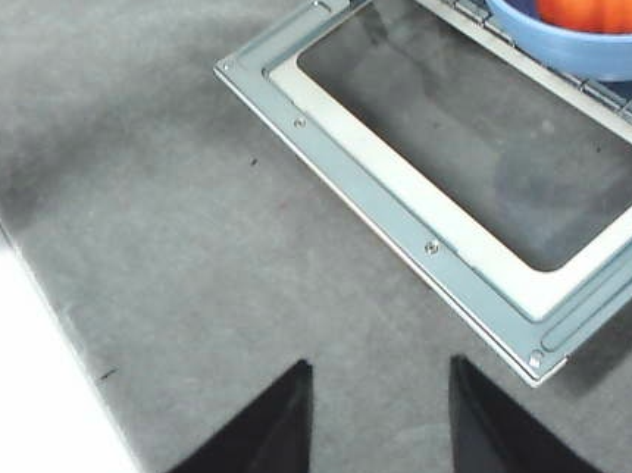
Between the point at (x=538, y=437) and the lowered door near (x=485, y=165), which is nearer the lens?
the point at (x=538, y=437)

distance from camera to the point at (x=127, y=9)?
566 mm

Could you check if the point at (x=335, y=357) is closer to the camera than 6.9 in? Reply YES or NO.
NO

